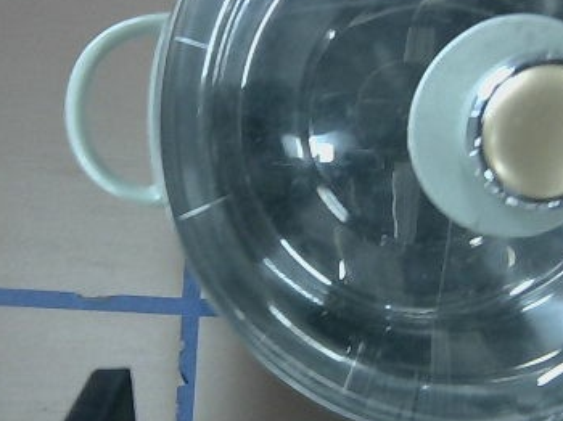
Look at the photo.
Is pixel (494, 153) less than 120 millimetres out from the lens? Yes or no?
No.
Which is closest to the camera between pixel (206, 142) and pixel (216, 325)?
Pixel (206, 142).
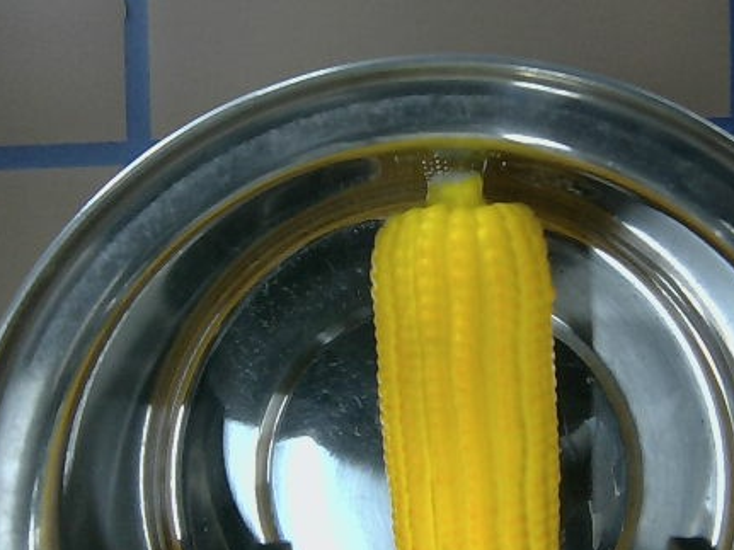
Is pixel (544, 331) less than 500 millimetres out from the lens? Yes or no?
Yes.
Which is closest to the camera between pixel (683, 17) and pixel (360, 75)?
Pixel (360, 75).
